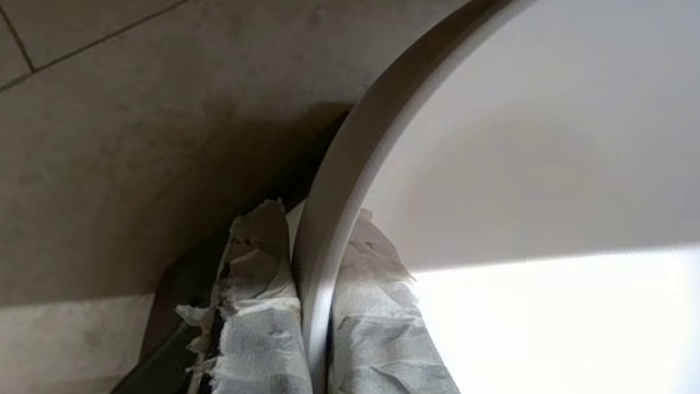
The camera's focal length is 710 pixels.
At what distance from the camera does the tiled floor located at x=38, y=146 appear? 25.3 inches
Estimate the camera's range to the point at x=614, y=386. 7.8 inches
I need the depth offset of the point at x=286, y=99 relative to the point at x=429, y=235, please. 22.0 inches
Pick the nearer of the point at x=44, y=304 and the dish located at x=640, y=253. the dish located at x=640, y=253
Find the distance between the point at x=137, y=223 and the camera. 27.2 inches
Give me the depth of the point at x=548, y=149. 7.0 inches
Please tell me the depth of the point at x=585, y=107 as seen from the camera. 6.8 inches
